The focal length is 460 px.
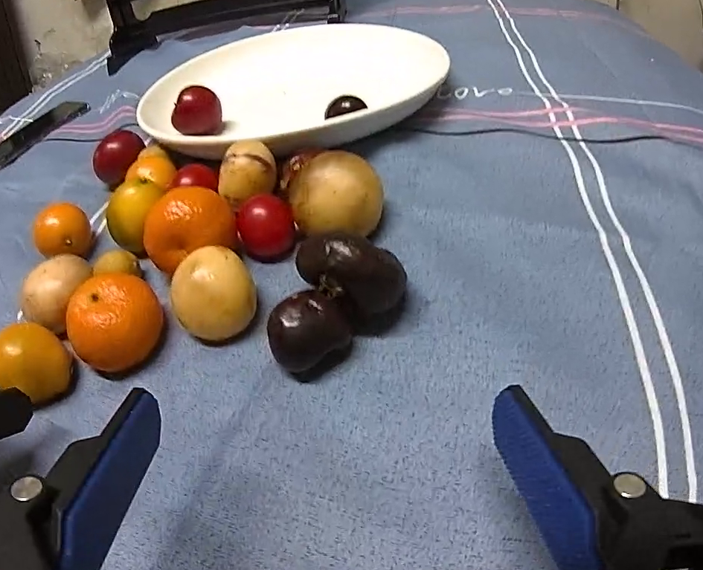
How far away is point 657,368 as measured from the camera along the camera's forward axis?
5.84 inches

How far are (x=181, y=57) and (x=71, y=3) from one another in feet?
3.92

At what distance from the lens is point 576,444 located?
0.08 meters

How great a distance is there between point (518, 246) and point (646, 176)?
0.11m

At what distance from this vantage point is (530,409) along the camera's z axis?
3.88 inches

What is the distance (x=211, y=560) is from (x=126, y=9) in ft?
2.49

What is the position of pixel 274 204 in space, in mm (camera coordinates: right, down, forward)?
(-36, -38, 214)

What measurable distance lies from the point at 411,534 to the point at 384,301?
0.276 ft

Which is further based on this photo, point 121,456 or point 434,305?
point 434,305

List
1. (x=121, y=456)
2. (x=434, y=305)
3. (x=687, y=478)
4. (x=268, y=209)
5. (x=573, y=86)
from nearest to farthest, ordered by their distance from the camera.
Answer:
1. (x=121, y=456)
2. (x=687, y=478)
3. (x=434, y=305)
4. (x=268, y=209)
5. (x=573, y=86)

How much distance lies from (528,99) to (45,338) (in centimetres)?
34.6

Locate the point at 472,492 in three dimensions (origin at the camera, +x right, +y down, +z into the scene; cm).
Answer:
(3.9, 6.5, 13.1)

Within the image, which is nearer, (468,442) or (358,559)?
(358,559)

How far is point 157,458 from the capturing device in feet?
0.48

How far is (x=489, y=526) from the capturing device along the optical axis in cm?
12.1

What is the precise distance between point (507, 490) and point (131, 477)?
0.358 ft

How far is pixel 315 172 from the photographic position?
210mm

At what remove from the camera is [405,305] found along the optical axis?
0.19 metres

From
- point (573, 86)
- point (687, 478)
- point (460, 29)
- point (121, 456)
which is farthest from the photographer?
point (460, 29)

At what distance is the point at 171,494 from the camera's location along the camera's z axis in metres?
0.14

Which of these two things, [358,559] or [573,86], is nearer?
[358,559]

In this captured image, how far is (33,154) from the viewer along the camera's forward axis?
0.37 meters

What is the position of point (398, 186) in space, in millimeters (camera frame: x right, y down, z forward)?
(26, -54, 249)
